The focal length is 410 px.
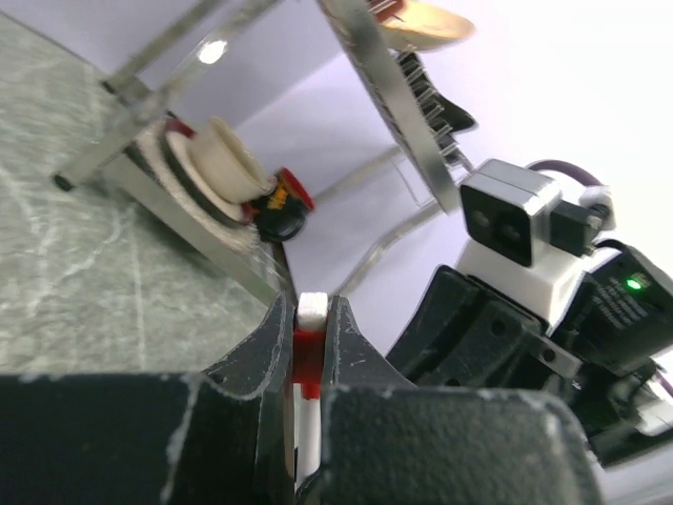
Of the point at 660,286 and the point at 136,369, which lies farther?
the point at 136,369

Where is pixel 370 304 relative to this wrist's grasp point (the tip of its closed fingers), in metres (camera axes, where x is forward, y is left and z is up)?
(0.704, -0.079, -0.084)

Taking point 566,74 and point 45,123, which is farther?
point 566,74

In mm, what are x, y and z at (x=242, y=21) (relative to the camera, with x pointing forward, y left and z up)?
(418, 95, 239)

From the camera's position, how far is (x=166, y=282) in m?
0.515

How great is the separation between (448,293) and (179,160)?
469mm

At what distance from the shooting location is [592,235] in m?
0.173

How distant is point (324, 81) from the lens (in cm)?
91.1

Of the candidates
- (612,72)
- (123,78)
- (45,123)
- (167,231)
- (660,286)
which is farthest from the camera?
(612,72)

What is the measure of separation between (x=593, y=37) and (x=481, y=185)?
2.604 ft

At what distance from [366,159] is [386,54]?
1.455 ft

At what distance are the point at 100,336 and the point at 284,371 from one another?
37.8 cm

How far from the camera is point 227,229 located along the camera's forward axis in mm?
633

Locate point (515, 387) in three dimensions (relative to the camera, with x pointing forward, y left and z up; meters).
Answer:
(0.191, -0.084, -0.062)

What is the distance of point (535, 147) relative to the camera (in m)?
0.773

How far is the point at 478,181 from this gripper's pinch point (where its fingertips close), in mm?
100

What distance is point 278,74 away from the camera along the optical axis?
880 mm

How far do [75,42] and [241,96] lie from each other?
0.334 meters

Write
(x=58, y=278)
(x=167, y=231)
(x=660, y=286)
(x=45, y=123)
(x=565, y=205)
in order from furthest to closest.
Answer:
(x=167, y=231), (x=45, y=123), (x=58, y=278), (x=660, y=286), (x=565, y=205)

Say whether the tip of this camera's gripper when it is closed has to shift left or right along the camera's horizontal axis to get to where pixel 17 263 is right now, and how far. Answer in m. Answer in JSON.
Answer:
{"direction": "left", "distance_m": 0.268}

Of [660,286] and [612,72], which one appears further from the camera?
[612,72]

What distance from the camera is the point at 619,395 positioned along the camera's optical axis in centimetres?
26.3

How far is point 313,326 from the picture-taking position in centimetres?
11.4

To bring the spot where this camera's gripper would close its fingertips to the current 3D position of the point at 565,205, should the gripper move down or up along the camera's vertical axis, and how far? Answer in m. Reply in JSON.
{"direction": "up", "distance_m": 0.039}

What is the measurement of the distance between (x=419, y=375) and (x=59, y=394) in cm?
17.6

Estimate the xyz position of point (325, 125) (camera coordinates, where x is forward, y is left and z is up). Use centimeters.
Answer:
(90.5, 2.1, 28.5)

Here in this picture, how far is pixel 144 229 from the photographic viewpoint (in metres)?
0.530
